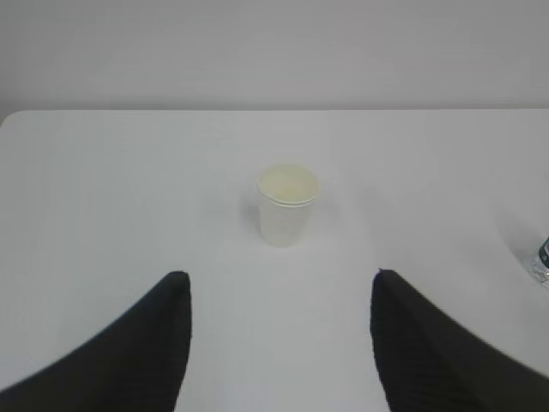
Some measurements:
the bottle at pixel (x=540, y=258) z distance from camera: 0.533 meters
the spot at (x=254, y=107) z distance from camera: 0.769 meters
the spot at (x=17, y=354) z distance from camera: 0.400 meters
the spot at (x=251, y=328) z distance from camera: 0.443 meters
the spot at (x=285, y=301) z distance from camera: 0.470 meters
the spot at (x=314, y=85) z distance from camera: 0.752 meters
